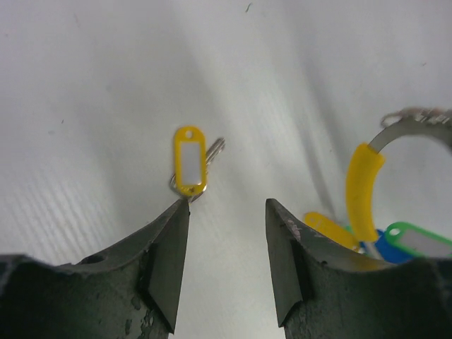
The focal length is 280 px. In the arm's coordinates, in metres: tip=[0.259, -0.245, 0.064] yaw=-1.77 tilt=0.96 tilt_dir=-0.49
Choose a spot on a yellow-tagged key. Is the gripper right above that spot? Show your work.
Yellow-tagged key: pixel (191, 171)
Going straight down, the gripper lands at: (198, 197)
Error right in the picture ≈ -0.006 m
Error up in the picture ≈ 0.018 m
Picture right, in the arm's axes = (cos(yaw), sin(yaw)) = (cos(-1.77), sin(-1.77)) = (-0.198, -0.980)
Picture up, in the arm's axes = (-sin(yaw), cos(yaw)) = (0.980, -0.198)
Move = error right × picture right + error up × picture up = -0.006 × (-0.198, -0.980) + 0.018 × (0.980, -0.198) = (0.019, 0.002) m
Target = tip + move = (0.259, -0.245) + (0.019, 0.002) = (0.278, -0.243) m
Distance to move = √(0.019² + 0.002²) = 0.019 m
Lined up (within 0.02 m)? 0.019 < 0.02, so yes
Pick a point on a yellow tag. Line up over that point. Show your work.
Yellow tag: pixel (318, 222)
Going straight down, the gripper lands at: (198, 197)
Error right in the picture ≈ 0.104 m
Error up in the picture ≈ -0.025 m
Picture right, in the arm's axes = (cos(yaw), sin(yaw)) = (cos(-1.77), sin(-1.77)) = (-0.198, -0.980)
Picture up, in the arm's axes = (-sin(yaw), cos(yaw)) = (0.980, -0.198)
Move = error right × picture right + error up × picture up = 0.104 × (-0.198, -0.980) + (-0.025) × (0.980, -0.198) = (-0.045, -0.097) m
Target = tip + move = (0.259, -0.245) + (-0.045, -0.097) = (0.214, -0.342) m
Distance to move = √((-0.045)² + (-0.097)²) = 0.107 m
Lined up before moving (within 0.02 m)? 0.107 ≥ 0.02, so no
